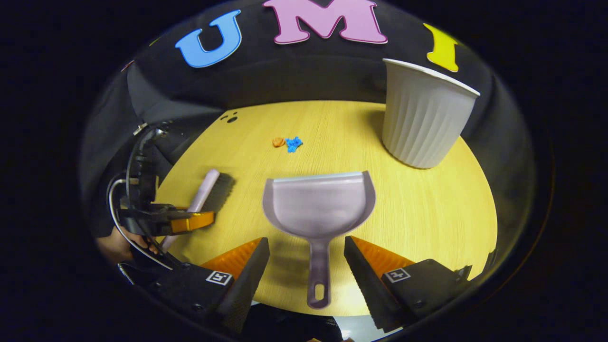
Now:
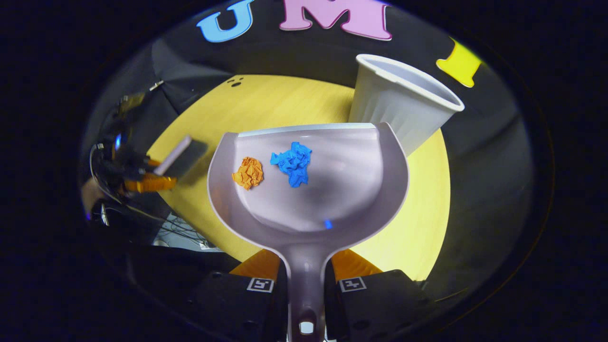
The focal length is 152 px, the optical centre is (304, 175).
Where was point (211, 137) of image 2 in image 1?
[229, 174]
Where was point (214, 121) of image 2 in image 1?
[227, 157]
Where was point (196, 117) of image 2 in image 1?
[200, 157]
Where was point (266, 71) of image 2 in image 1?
[263, 102]
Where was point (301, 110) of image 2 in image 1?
[323, 130]
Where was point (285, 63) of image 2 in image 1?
[283, 90]
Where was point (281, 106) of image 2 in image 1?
[299, 130]
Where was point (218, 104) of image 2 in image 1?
[223, 140]
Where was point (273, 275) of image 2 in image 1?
on the gripper
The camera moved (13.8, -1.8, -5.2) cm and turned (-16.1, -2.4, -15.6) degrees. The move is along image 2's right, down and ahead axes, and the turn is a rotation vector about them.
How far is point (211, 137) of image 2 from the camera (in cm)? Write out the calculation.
Same point in image 1: (229, 174)
Lens distortion: too large to triangulate
Estimated depth ≈ 40.3 cm
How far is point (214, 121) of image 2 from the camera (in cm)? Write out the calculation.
Same point in image 1: (227, 157)
Lens distortion: too large to triangulate
Estimated depth ≈ 43.8 cm
